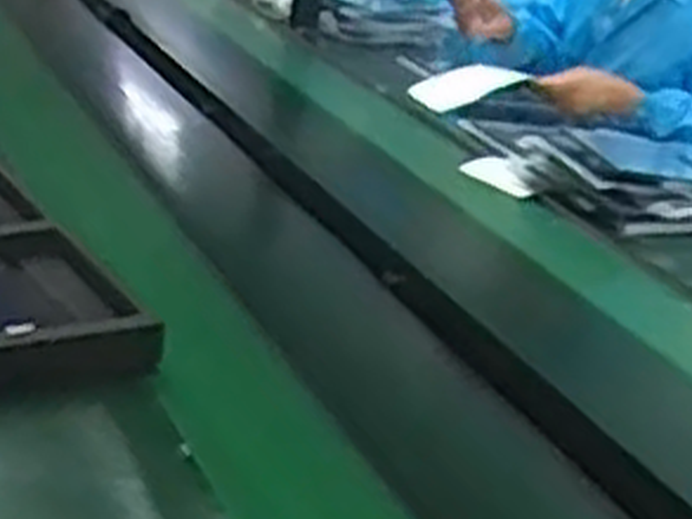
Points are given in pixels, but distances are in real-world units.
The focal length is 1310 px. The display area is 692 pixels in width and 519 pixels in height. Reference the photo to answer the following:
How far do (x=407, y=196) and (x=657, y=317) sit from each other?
933 millimetres

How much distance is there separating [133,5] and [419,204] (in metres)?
0.689

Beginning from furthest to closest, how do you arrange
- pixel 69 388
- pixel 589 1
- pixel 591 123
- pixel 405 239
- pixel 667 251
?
pixel 405 239 → pixel 589 1 → pixel 591 123 → pixel 667 251 → pixel 69 388

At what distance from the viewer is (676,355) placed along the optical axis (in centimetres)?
161.7

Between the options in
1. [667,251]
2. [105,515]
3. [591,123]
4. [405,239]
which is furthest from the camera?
[405,239]

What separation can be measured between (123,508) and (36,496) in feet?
0.191

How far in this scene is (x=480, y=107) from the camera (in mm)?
1917

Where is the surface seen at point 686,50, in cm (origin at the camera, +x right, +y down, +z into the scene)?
(51.2, -31.6, 202.7)

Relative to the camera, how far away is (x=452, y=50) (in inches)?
93.51

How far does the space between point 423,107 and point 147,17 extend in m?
0.908

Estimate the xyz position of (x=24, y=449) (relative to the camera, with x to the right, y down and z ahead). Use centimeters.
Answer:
(-21.0, 12.5, 84.8)

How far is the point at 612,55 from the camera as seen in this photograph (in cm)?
214.1

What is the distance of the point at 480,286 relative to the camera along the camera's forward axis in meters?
2.427

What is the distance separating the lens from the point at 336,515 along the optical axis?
881 mm

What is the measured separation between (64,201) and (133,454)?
0.644 m

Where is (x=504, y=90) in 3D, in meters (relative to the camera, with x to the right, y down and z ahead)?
(0.231, -0.248, 1.950)

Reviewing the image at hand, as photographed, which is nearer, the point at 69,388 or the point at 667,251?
the point at 69,388

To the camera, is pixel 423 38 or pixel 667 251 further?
pixel 423 38

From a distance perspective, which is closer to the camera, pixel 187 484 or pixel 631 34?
pixel 187 484

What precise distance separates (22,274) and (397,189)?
4.817ft

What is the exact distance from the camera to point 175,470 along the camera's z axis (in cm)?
85.0

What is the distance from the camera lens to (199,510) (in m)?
0.807

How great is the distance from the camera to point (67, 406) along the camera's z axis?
2.943ft
